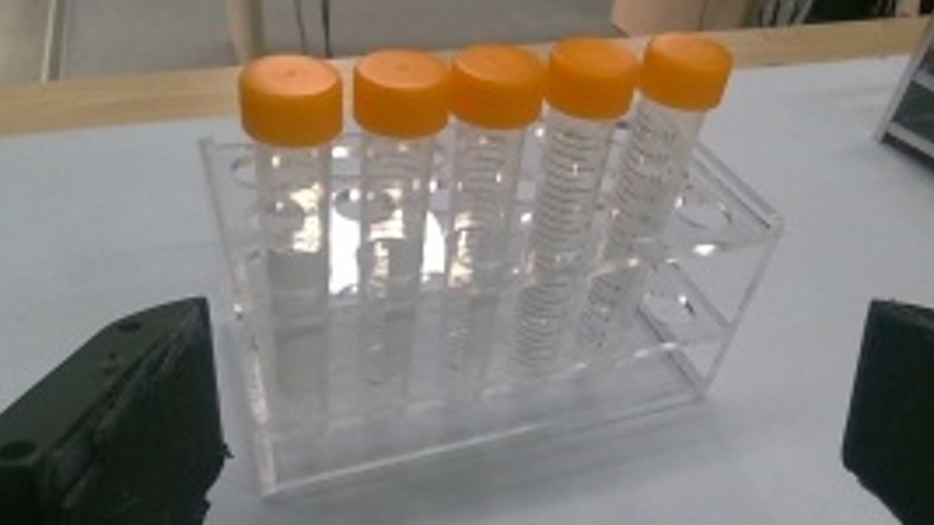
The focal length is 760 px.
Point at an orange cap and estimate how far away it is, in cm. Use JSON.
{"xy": [288, 82], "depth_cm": 15.0}
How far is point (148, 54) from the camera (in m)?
1.981
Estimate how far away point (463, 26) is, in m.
2.269
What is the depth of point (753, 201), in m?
0.223
